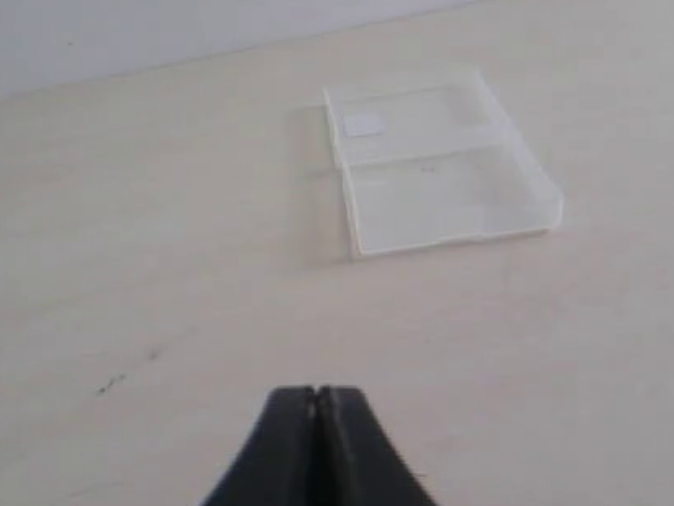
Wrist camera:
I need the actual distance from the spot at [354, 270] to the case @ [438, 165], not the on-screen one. About 4.3 inches
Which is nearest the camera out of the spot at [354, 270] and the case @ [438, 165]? The spot at [354, 270]
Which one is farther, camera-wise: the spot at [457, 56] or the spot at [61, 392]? The spot at [457, 56]
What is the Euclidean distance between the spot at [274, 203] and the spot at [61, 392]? About 6.7 inches
